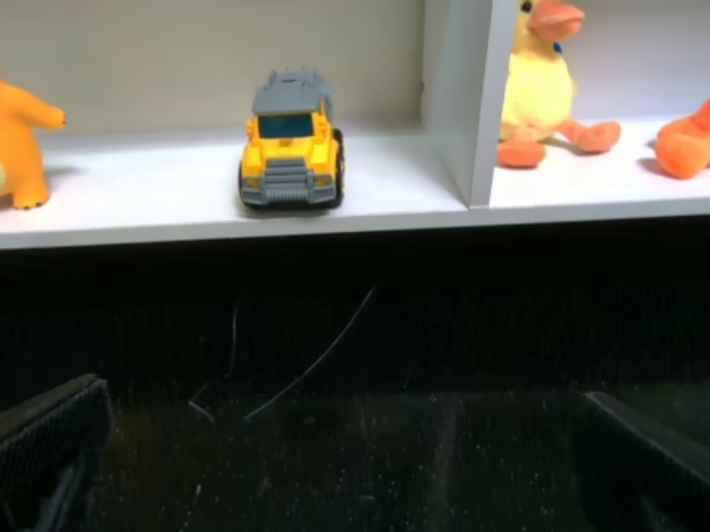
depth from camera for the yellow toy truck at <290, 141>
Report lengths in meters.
0.282m

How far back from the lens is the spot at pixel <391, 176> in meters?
0.340m

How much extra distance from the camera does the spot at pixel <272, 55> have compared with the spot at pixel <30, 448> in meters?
0.341m

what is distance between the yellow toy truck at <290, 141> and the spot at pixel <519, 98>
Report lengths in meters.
0.169m

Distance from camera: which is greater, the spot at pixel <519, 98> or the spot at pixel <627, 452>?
the spot at pixel <519, 98>

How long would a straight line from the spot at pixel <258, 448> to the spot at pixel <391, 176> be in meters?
0.198m

